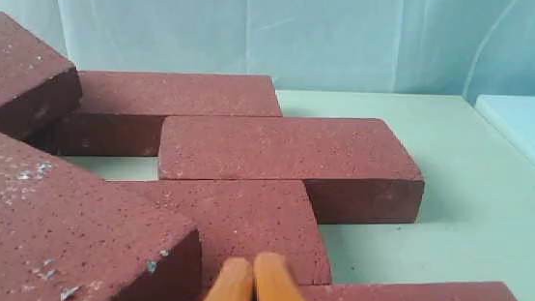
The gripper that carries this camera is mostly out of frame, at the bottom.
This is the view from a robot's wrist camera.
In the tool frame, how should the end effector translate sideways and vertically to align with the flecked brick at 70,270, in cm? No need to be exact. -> Left by 9 cm, down by 6 cm
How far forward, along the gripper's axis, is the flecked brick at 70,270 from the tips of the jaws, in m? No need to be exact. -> 0.10 m
